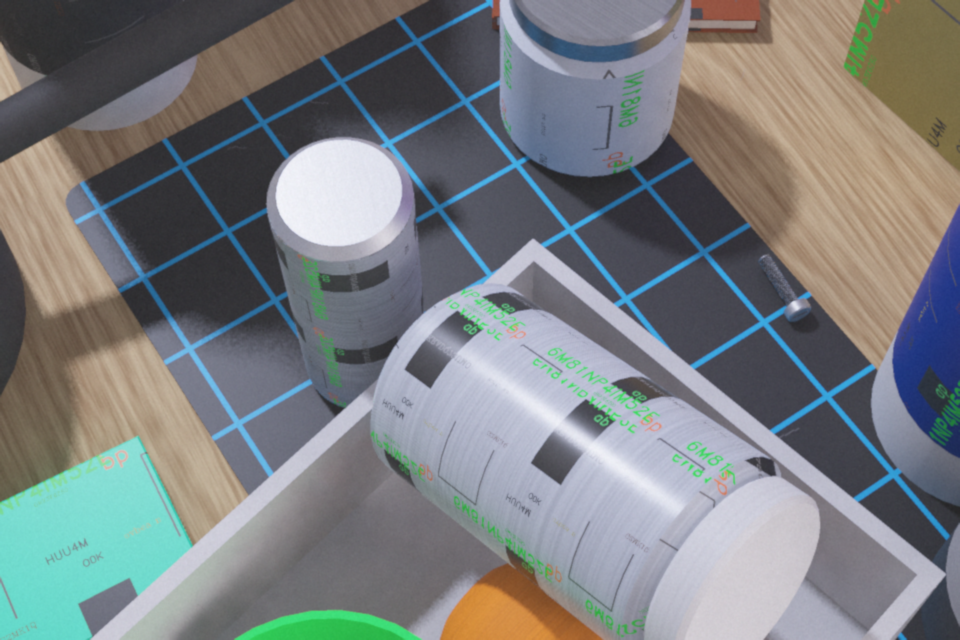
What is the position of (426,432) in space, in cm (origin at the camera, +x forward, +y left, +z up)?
(53.1, 1.8, -3.9)

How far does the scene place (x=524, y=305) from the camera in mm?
553

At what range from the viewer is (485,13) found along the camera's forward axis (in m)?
0.763

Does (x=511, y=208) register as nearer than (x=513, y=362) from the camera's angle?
No

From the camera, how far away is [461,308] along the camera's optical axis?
21.43 inches

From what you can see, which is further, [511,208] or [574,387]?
[511,208]

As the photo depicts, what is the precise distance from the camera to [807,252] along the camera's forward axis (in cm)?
70.0

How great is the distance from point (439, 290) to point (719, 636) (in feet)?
0.802

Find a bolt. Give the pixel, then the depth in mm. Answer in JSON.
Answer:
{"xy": [785, 291], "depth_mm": 678}

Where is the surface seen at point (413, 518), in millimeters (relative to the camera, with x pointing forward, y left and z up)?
(636, 27, -81)

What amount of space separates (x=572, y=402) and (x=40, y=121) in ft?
0.848

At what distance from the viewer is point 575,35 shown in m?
0.631

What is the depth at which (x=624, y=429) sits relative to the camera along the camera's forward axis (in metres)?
0.499

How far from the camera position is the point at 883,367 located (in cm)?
64.5

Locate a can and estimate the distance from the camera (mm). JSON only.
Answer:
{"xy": [347, 259], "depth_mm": 546}

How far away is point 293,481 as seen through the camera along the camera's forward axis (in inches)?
22.35

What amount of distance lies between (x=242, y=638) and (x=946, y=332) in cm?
27.8

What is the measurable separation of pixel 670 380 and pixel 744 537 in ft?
0.417

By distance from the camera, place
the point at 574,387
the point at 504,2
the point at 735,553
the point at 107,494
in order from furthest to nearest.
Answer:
1. the point at 504,2
2. the point at 107,494
3. the point at 574,387
4. the point at 735,553
